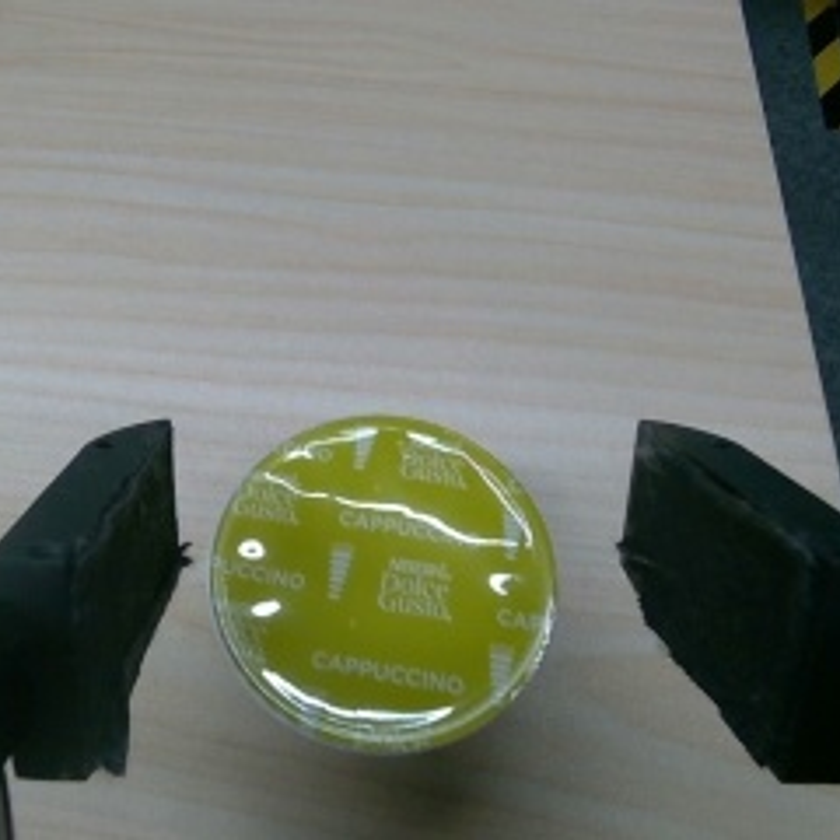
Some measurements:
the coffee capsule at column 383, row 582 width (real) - 45 mm.
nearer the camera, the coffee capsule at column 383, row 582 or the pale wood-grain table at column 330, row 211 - The coffee capsule.
